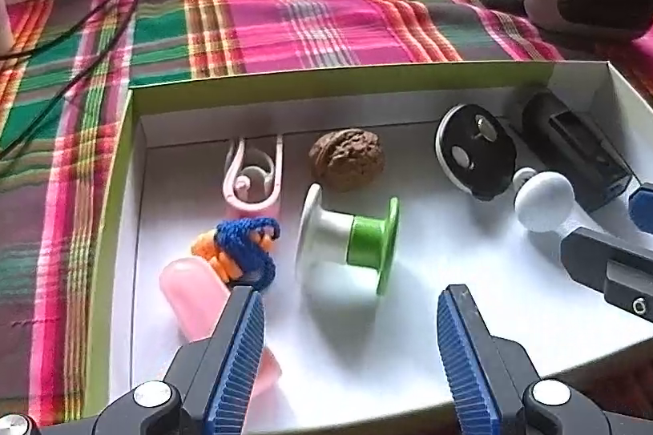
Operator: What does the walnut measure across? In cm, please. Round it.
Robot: 3 cm
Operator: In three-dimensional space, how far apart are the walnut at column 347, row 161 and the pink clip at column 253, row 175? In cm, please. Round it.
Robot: 4 cm
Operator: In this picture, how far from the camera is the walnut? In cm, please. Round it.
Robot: 19 cm
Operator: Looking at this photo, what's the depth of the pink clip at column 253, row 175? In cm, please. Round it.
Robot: 19 cm
